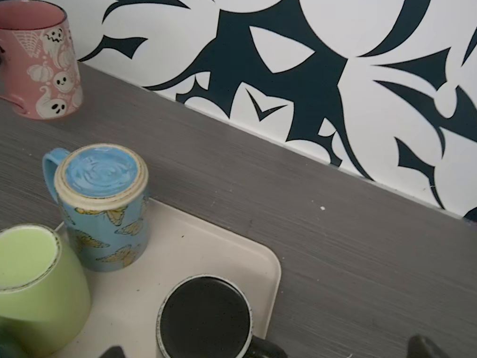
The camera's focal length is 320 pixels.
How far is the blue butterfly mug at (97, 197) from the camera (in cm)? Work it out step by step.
Real size ≈ 13.4 cm
Edge pixels: (92, 144), (106, 270)
Size in pixels = √((106 − 92)² + (270 − 144)²) = 127 px
Distance = focal length × real size / size in pixels = 320 × 13.4 / 127 = 33.8 cm
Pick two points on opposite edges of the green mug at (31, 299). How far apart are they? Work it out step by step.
Real size ≈ 11.9 cm
Edge pixels: (7, 228), (50, 353)
Size in pixels = √((50 − 7)² + (353 − 228)²) = 132 px
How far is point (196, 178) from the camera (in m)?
0.499
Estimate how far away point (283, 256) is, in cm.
44.2
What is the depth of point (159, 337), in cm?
24.8
